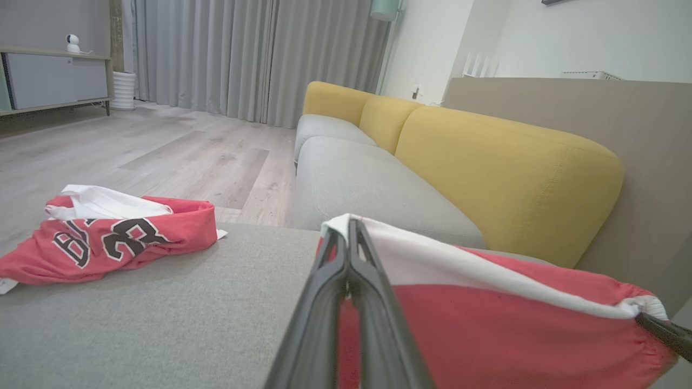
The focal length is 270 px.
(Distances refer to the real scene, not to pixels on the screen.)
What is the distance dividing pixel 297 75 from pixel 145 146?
2209 millimetres

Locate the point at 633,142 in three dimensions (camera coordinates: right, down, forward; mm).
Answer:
(875, -193, 758)

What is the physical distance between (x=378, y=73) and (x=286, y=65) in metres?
1.244

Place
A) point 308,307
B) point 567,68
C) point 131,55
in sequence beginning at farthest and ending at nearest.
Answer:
1. point 131,55
2. point 567,68
3. point 308,307

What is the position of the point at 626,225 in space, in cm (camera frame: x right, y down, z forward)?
(83.4, 5.8, 74.5)

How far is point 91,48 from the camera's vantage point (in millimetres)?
2363

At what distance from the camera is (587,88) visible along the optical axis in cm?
91.6

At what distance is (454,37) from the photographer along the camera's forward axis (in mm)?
1843

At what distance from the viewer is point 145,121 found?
2.431m

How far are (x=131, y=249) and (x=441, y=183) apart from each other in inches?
44.10

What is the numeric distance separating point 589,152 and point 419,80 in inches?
74.66

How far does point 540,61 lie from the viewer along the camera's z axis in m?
1.442

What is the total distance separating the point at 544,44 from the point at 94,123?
3.215m

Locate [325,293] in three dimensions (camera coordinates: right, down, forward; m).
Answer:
(-0.006, 0.024, 0.072)

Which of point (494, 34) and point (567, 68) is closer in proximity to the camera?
point (567, 68)

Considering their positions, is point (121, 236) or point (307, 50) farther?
point (307, 50)

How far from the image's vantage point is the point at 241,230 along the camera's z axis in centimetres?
48.3

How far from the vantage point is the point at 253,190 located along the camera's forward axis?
153.0 cm

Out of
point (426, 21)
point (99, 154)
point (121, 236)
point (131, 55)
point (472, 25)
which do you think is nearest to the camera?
point (121, 236)

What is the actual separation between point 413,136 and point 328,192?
3.083 feet

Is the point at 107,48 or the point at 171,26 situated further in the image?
the point at 171,26

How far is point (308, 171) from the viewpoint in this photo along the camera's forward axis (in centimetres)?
104.0

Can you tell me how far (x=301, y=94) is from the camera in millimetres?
3538
